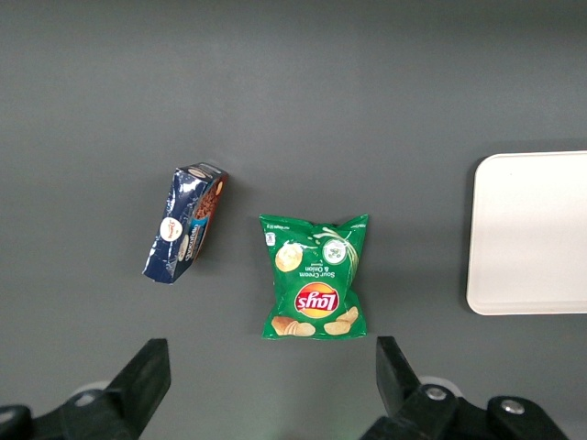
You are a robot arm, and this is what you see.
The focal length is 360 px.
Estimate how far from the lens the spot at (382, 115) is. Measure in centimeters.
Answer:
52
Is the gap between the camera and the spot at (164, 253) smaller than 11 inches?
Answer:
No.
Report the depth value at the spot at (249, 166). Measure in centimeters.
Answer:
54
